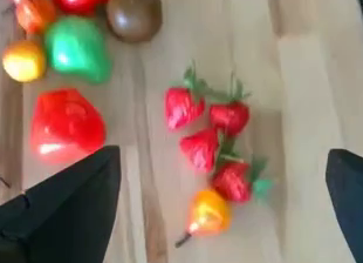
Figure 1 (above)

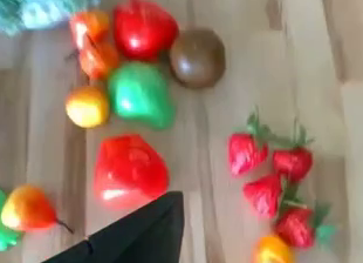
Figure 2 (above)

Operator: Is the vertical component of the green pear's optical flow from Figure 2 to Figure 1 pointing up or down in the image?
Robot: Up.
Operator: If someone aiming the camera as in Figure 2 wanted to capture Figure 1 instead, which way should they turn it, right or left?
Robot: Right.
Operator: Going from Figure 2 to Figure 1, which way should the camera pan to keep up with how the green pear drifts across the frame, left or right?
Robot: Left.
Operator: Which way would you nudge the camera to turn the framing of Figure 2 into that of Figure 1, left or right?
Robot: Right.
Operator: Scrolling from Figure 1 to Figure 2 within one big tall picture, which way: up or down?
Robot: Up.
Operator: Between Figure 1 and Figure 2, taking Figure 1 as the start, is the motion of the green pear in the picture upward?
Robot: No.
